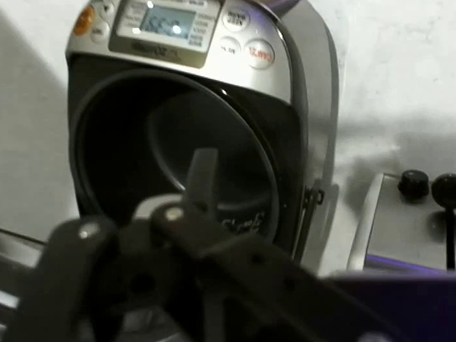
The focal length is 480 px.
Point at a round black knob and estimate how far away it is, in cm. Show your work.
Location: (451, 187)
Opposite edges: (451, 173), (451, 209)
Size in the image = 209 - 173 = 36 px
Real size: about 3.1 cm
Distance from the camera = focal length * real size / size in the image = 480 * 3.1 / 36 = 41.3 cm
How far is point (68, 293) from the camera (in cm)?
8.8
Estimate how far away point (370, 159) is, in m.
0.526
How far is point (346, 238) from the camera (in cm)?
57.3
